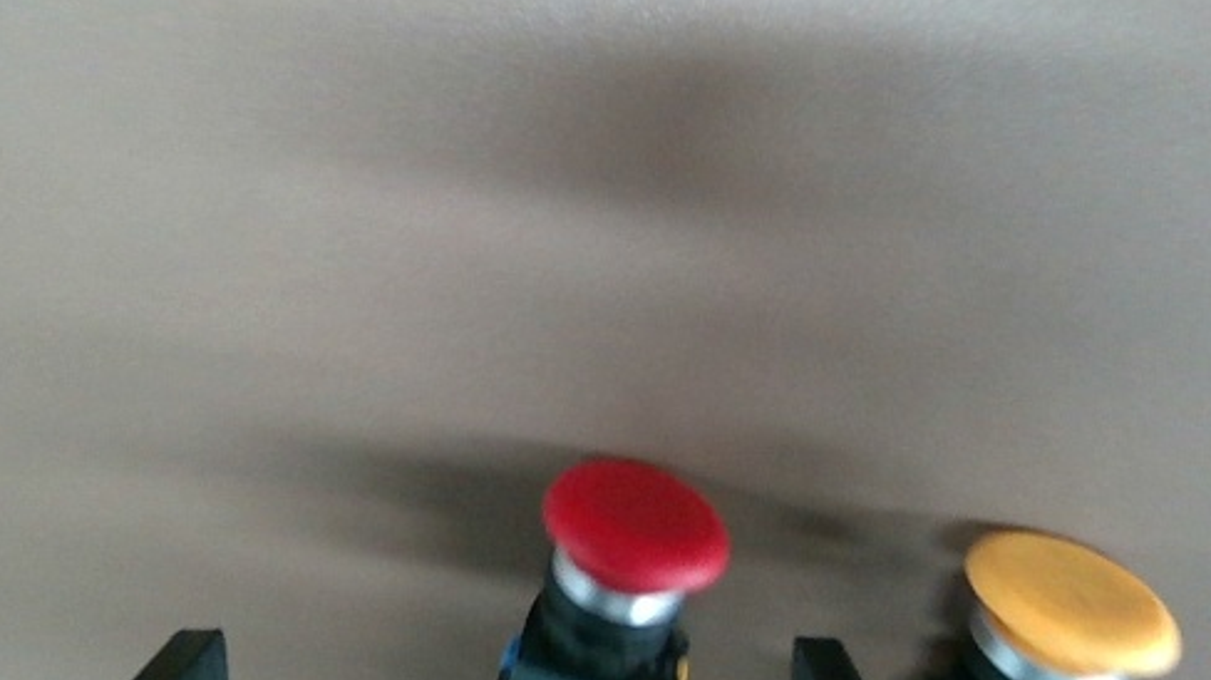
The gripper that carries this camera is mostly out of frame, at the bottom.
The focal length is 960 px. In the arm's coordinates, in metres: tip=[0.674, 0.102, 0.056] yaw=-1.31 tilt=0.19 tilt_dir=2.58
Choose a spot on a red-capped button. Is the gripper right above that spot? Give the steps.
Red-capped button: pixel (629, 519)
Spot straight below the gripper: (548, 571)
Gap right in the picture ≈ 0.016 m
Gap up in the picture ≈ 0.011 m
Picture right, in the arm's axes = (cos(yaw), sin(yaw)) = (cos(-1.31), sin(-1.31)) = (0.258, -0.966)
Picture up, in the arm's axes = (-sin(yaw), cos(yaw)) = (0.966, 0.258)
Move = gap right × picture right + gap up × picture up = 0.016 × (0.258, -0.966) + 0.011 × (0.966, 0.258) = (0.015, -0.013) m
New position = tip + move = (0.674, 0.102) + (0.015, -0.013) = (0.689, 0.089) m
Distance to move = √(0.015² + (-0.013)²) = 0.01985 m
Lined up (within 0.02 m)? 0.01985 < 0.02, so yes
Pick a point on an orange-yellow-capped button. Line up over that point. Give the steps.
Orange-yellow-capped button: pixel (1063, 604)
Spot straight below the gripper: (548, 571)
Gap right in the picture ≈ 0.100 m
Gap up in the picture ≈ -0.003 m
Picture right, in the arm's axes = (cos(yaw), sin(yaw)) = (cos(-1.31), sin(-1.31)) = (0.258, -0.966)
Picture up, in the arm's axes = (-sin(yaw), cos(yaw)) = (0.966, 0.258)
Move = gap right × picture right + gap up × picture up = 0.100 × (0.258, -0.966) + (-0.003) × (0.966, 0.258) = (0.023, -0.097) m
New position = tip + move = (0.674, 0.102) + (0.023, -0.097) = (0.697, 0.005) m
Distance to move = √(0.023² + (-0.097)²) = 0.100 m
Lined up to begin with (within 0.02 m)? 0.100 ≥ 0.02, so no
